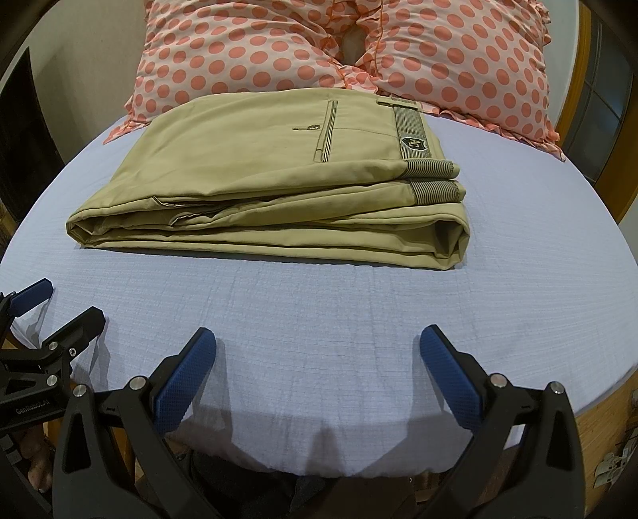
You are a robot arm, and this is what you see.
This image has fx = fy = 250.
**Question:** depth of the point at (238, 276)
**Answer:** 13.3 centimeters.

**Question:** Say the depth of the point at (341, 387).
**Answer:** 9.9 centimeters.

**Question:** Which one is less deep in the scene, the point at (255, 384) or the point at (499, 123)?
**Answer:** The point at (255, 384).

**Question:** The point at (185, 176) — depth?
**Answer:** 14.5 centimeters.

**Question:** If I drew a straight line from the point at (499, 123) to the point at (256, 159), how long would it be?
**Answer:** 41.7 centimeters.

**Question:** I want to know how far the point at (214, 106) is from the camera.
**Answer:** 23.4 centimeters.

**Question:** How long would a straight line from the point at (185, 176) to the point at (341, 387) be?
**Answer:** 15.9 centimeters.

